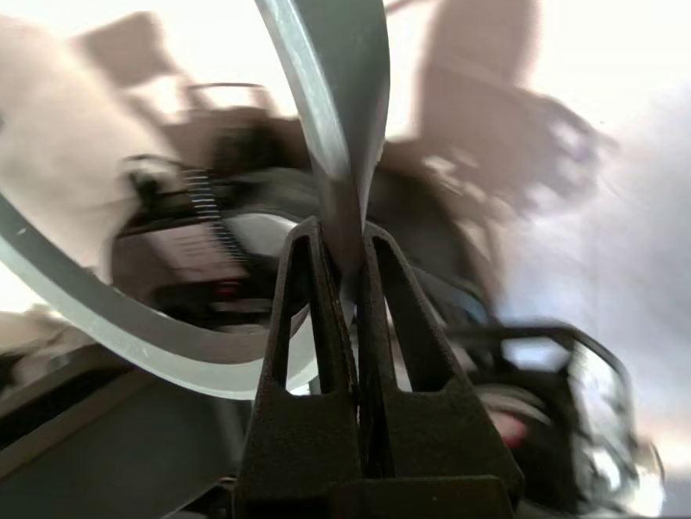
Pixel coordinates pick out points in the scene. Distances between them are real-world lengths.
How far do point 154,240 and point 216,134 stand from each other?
0.823 ft

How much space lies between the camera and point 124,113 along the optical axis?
0.787 m

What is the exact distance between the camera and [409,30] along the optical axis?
616 mm

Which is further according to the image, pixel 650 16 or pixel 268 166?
pixel 268 166

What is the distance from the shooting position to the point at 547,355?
390 mm

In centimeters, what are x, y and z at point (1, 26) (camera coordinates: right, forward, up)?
(-52.1, 71.6, 35.2)

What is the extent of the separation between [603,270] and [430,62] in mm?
428

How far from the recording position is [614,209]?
0.737m

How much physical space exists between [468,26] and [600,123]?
207 mm

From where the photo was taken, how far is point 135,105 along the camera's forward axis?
772mm

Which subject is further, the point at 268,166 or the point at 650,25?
the point at 268,166

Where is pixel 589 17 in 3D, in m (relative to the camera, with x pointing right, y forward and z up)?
(0.265, 0.572, 0.265)

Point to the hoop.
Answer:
(340,91)

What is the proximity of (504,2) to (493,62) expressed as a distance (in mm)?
68

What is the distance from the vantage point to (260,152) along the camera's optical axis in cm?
69.4

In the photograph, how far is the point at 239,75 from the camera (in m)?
0.700

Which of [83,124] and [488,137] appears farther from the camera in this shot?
[83,124]

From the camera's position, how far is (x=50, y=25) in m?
0.699
